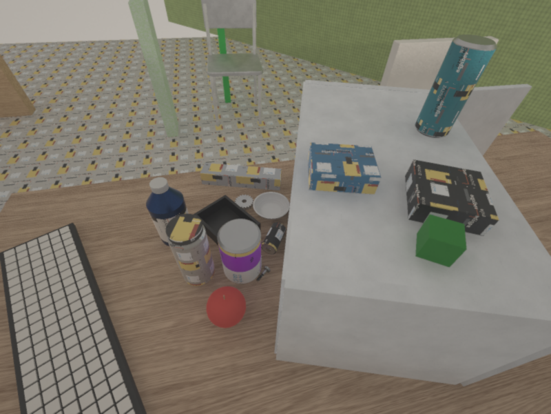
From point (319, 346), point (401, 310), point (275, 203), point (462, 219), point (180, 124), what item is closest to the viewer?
point (401, 310)

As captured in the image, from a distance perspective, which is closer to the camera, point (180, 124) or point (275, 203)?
point (275, 203)

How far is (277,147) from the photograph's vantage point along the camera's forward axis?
2.23 metres

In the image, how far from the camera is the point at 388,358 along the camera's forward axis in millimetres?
363

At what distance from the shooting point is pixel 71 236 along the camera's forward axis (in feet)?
1.83

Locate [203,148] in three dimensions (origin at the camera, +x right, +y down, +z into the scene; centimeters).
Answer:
(-58.1, -47.6, 219.6)

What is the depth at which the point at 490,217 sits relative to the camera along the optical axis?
284mm

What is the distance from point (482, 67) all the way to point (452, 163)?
127 millimetres

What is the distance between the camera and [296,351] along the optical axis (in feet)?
1.27

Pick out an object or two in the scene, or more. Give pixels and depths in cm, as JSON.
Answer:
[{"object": "keyboard", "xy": [63, 331], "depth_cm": 43.3}, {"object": "jar", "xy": [191, 248], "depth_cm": 42.2}, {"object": "box", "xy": [241, 176], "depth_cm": 67.3}, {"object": "can", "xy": [240, 250], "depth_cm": 43.9}]

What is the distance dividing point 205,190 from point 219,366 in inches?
15.85

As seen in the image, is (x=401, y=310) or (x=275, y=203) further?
(x=275, y=203)

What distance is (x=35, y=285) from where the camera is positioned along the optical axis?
0.49 metres

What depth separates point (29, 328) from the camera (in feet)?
1.44

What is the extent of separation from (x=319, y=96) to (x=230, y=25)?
2.16 meters

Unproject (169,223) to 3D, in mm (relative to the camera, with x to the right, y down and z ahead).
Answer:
(-167, 26, 427)

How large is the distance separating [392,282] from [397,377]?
0.26 meters

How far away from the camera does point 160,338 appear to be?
44.7 centimetres
